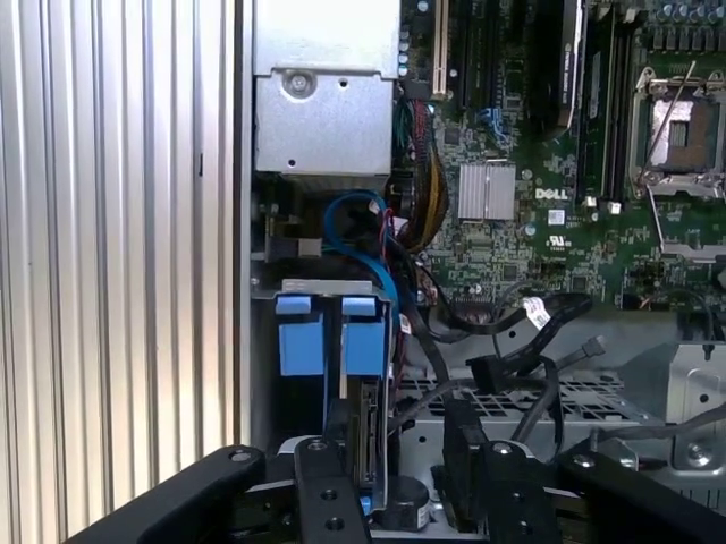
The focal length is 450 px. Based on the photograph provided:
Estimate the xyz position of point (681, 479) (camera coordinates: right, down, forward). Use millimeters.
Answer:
(209, 134, 292)

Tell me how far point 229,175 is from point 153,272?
103mm

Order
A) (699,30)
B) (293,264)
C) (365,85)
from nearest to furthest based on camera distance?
1. (365,85)
2. (293,264)
3. (699,30)

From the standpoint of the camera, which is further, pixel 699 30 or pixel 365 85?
pixel 699 30

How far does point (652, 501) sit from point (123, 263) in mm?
383

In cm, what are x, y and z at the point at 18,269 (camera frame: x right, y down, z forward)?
(-28.3, -0.7, 36.4)

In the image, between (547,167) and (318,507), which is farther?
(547,167)

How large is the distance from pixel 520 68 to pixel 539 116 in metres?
0.060

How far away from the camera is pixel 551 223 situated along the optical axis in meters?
0.354

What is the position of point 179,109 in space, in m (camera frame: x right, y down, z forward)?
(-0.150, -0.137, 0.363)

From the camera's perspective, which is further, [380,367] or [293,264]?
[293,264]

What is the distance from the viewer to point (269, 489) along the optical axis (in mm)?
99

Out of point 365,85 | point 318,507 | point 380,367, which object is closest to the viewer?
point 318,507

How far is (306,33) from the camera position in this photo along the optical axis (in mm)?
199

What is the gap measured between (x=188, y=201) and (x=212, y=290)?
77mm

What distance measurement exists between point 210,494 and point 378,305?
0.465 feet

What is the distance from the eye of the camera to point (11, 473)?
37.8 centimetres

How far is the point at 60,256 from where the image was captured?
1.195 feet

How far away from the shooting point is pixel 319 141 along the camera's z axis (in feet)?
0.672

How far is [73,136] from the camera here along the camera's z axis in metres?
0.356

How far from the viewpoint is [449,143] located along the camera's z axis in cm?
34.6

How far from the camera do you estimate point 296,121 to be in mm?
204

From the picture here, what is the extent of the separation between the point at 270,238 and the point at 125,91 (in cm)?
23.1
